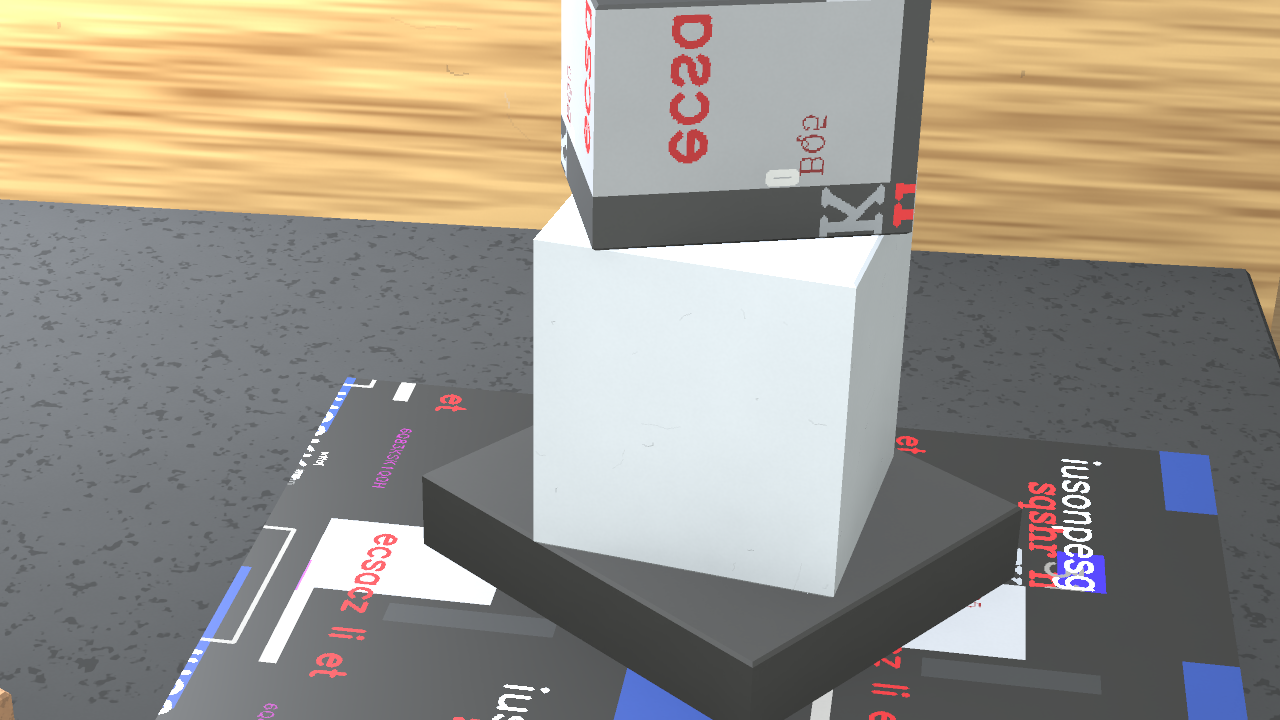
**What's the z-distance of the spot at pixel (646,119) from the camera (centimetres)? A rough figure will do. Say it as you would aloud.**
Forty-seven centimetres.

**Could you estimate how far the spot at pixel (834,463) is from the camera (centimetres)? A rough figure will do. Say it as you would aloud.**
Forty-nine centimetres.

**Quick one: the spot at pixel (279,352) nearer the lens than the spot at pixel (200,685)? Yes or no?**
No.

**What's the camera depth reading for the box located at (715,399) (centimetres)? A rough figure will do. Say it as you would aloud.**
Forty-nine centimetres.

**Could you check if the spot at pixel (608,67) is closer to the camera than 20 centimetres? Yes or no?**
No.

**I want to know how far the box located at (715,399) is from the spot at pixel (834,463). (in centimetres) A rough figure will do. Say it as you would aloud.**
Three centimetres.

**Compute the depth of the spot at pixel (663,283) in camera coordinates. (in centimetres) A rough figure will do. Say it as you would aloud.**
Forty-eight centimetres.

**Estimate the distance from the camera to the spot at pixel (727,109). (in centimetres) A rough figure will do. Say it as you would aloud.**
Forty-seven centimetres.

